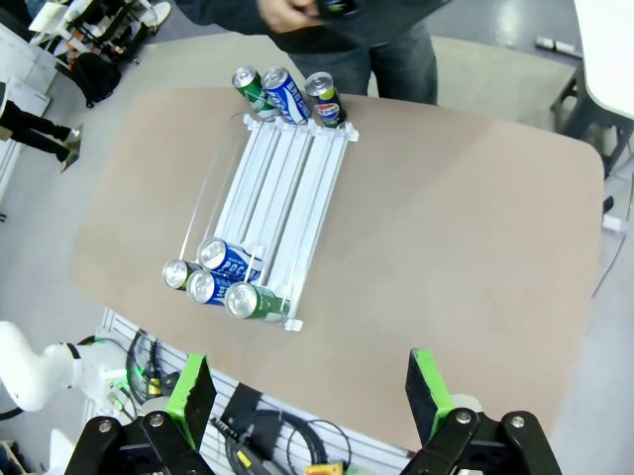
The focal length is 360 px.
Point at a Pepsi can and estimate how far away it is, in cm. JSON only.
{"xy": [278, 83], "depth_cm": 58.4}
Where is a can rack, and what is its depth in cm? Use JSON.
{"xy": [273, 210], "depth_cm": 66.9}
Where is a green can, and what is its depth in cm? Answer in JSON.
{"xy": [248, 81], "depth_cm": 60.9}
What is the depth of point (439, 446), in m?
0.083
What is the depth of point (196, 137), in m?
0.785
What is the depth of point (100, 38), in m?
2.139
